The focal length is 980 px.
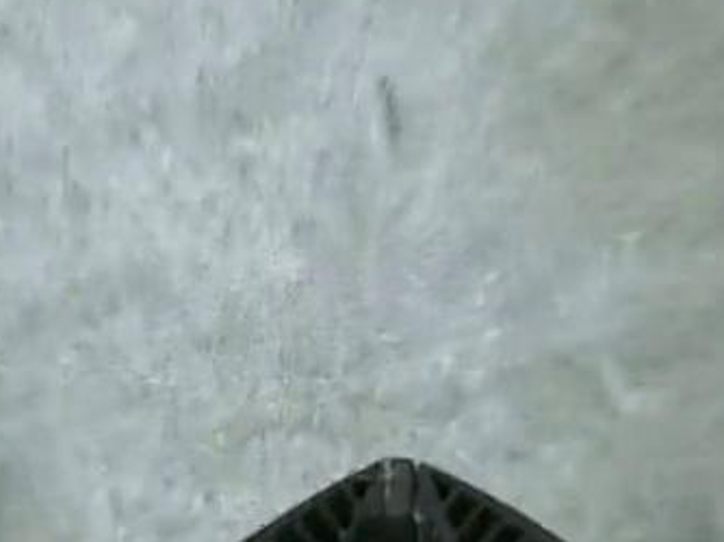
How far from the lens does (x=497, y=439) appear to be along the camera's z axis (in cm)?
20.8

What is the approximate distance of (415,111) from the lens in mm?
207

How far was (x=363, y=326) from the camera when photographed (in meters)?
0.210

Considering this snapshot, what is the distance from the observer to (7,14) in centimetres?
21.3

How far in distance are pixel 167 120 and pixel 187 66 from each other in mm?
12

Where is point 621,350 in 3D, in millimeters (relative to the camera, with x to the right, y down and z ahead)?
(55, 17, 205)

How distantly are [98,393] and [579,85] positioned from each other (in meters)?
0.120

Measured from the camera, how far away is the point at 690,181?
202 millimetres

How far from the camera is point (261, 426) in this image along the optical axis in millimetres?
212

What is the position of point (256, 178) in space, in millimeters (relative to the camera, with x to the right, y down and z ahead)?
(-22, -19, 210)

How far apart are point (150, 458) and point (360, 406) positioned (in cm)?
4.6

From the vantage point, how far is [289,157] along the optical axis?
0.210 metres

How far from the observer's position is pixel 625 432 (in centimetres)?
20.5

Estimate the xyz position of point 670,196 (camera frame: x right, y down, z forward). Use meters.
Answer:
(0.065, -0.016, 0.203)

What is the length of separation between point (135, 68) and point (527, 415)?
10.9 centimetres

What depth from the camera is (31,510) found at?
217 mm
